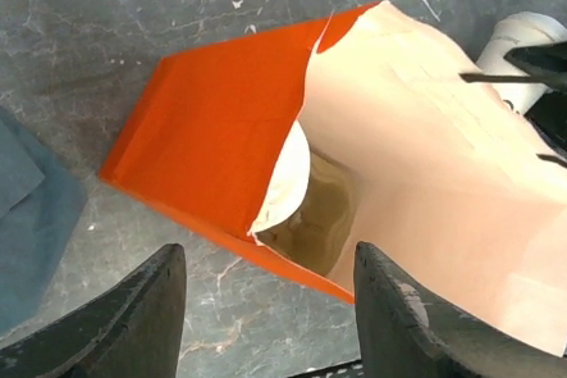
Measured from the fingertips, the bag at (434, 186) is 0.30 meters away.
